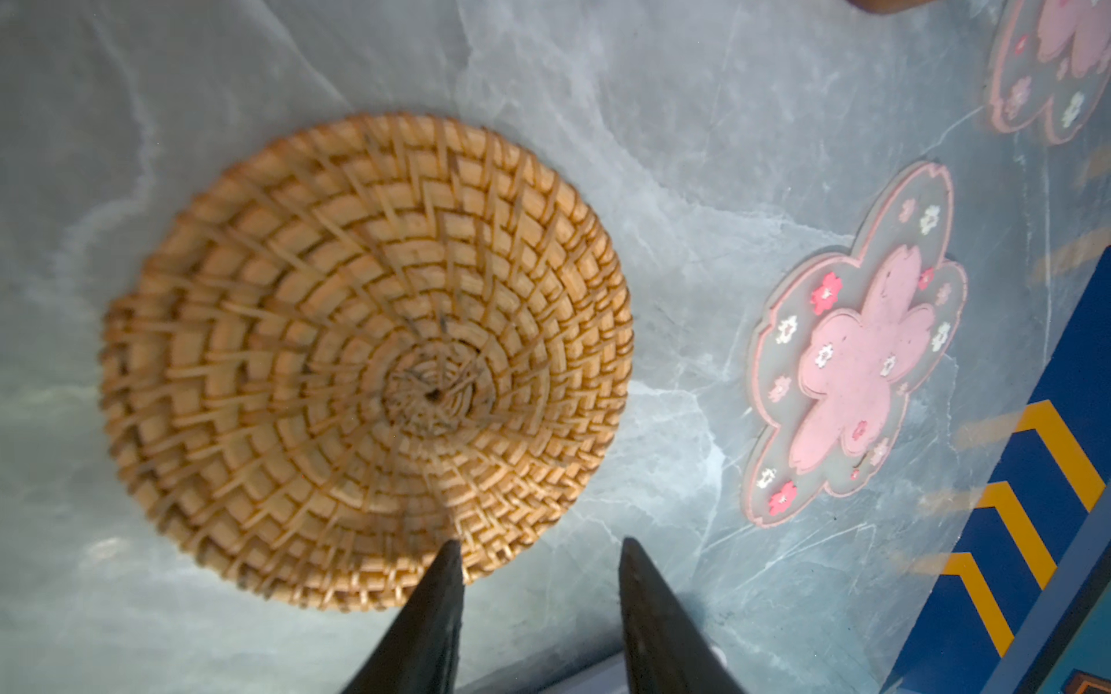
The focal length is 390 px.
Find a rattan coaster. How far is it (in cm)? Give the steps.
Location: (368, 355)
Edge pixels: (208, 567), (536, 160)
Apparent size = sqrt((536 - 208)^2 + (567 - 160)^2) = 523 px
Real size: about 10.2 cm
Distance = focal length * real size / apparent size = 390 * 10.2 / 523 = 7.6 cm
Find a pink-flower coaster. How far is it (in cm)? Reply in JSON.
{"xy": [862, 316], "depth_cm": 16.6}
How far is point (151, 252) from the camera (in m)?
0.07
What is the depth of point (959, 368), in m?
0.23
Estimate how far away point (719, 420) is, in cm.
14.7
